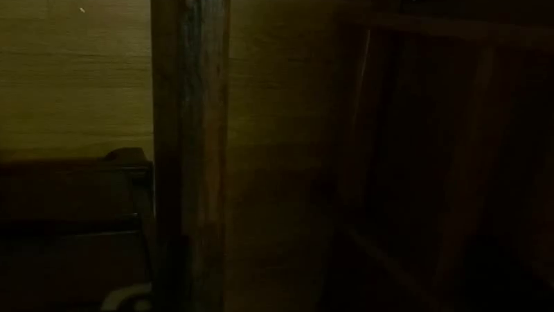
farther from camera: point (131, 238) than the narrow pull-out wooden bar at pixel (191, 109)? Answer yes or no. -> yes
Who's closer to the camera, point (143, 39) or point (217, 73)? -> point (217, 73)
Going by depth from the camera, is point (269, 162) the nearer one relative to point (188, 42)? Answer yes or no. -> no
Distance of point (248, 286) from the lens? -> roughly 45.6 inches
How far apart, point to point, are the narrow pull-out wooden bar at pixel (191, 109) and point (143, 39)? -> roughly 30.9 inches
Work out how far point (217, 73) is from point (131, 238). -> roughly 18.5 inches
